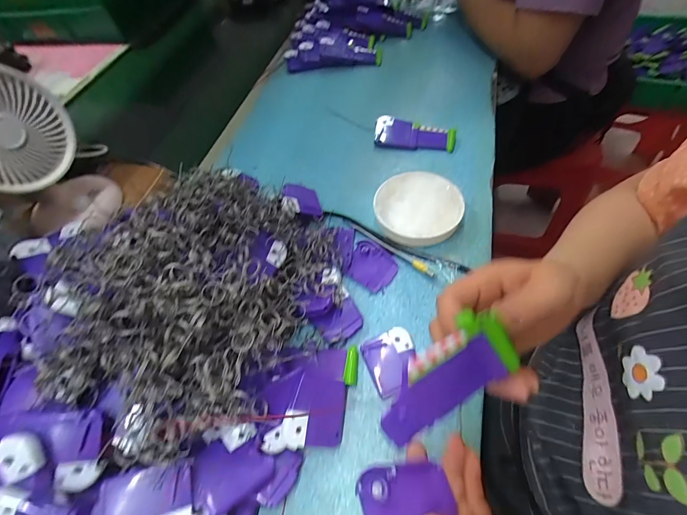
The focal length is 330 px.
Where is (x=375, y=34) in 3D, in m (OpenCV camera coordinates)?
(0.067, -0.461, 0.689)

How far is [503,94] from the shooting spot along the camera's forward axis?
0.702m

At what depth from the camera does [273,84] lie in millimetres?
598

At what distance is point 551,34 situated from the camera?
0.524m

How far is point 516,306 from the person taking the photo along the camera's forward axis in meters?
0.212

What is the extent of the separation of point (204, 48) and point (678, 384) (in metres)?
1.275

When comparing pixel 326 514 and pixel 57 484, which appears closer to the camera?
pixel 57 484

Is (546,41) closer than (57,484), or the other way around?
(57,484)

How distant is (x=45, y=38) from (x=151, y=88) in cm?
30.7

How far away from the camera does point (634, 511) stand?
0.712ft

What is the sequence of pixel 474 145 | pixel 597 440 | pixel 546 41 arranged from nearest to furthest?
1. pixel 597 440
2. pixel 474 145
3. pixel 546 41

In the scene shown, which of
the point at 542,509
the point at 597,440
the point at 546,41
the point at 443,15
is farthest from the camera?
the point at 443,15

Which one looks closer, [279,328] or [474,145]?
[279,328]

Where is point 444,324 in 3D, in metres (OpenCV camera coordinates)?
(0.065, 0.043, 0.213)

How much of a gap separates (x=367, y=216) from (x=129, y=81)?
822 millimetres

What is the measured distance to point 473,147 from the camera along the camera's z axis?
0.486m

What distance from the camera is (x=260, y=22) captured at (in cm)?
89.2

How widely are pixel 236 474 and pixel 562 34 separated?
0.726 metres

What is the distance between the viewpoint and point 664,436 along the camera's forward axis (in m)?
0.203

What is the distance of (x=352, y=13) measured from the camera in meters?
0.669

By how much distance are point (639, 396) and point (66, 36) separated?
4.319 feet

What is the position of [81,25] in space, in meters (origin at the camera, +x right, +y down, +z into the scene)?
(-0.655, -0.579, 0.832)

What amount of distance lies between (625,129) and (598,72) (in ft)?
3.020
